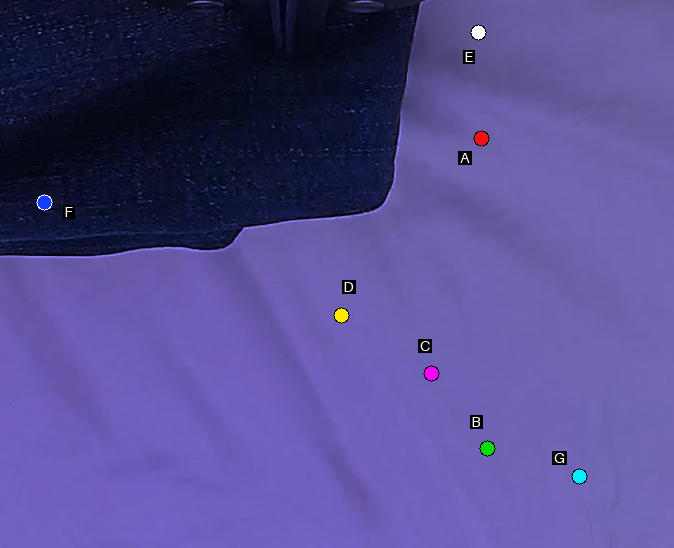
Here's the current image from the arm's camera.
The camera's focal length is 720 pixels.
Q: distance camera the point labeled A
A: 19.4 centimeters
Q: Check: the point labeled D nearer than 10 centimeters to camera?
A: no
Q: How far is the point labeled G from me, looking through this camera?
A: 28.9 centimeters
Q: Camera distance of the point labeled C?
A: 25.3 centimeters
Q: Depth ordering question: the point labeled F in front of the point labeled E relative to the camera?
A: yes
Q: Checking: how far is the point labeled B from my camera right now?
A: 27.8 centimeters
